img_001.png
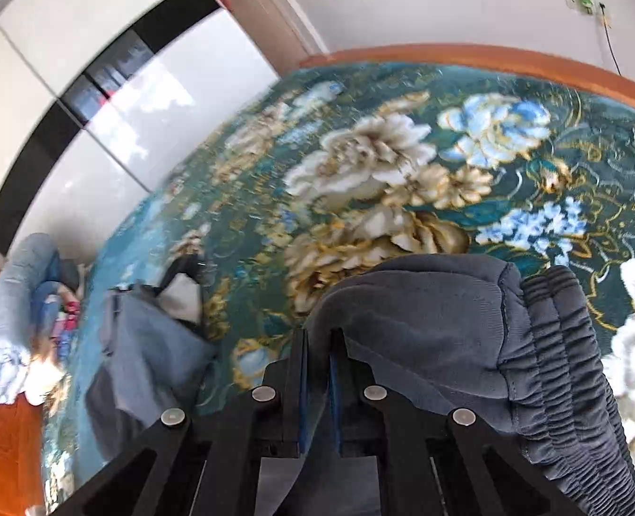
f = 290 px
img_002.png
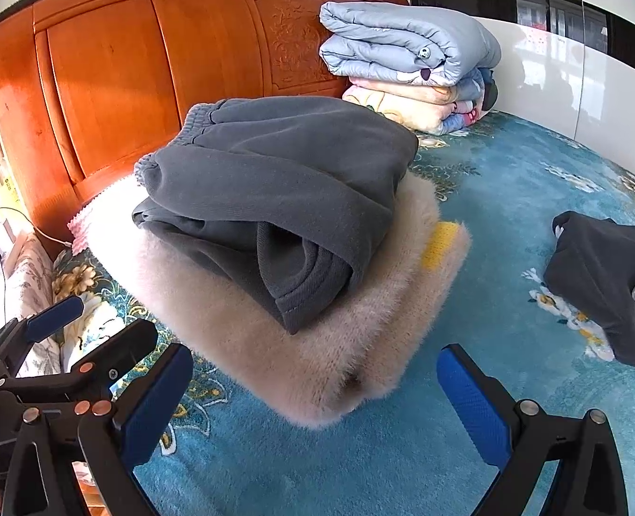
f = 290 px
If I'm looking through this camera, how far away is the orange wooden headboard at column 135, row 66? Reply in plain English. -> Looking through the camera, the orange wooden headboard at column 135, row 66 is about 42.2 cm away.
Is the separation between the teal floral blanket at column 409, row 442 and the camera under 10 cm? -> No.
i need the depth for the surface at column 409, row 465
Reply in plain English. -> From where the picture was taken, the surface at column 409, row 465 is about 18.6 cm away.
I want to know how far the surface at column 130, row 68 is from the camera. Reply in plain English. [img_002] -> The distance from the camera to the surface at column 130, row 68 is 41.6 cm.
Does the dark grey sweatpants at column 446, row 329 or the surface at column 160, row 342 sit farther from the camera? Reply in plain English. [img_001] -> Of the dark grey sweatpants at column 446, row 329 and the surface at column 160, row 342, the camera is farther from the surface at column 160, row 342.
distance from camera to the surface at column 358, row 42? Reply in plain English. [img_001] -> The surface at column 358, row 42 has a depth from the camera of 211.5 cm.
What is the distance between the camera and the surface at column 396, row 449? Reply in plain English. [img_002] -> Relative to the camera, the surface at column 396, row 449 sits at a depth of 19.9 cm.
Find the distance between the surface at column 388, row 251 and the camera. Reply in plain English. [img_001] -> The surface at column 388, row 251 sits 32.7 cm from the camera.
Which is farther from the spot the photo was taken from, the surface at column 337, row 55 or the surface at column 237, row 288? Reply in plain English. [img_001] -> From the camera's viewpoint, the farther of the surface at column 337, row 55 and the surface at column 237, row 288 is the surface at column 337, row 55.
